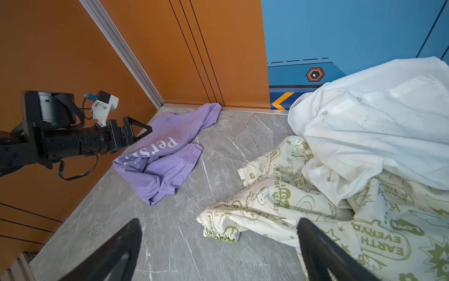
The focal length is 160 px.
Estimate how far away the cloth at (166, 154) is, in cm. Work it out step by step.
Physical size ≈ 42.2 cm
Edges: (133, 188), (218, 103)
Size in the image = √((218 - 133)² + (188 - 103)²) = 120 px
Distance = focal length · physical size / size in the image = 160 · 42.2 / 120 = 56.3 cm
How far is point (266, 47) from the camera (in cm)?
45.6
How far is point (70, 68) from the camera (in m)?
0.568
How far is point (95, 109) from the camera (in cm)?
39.5
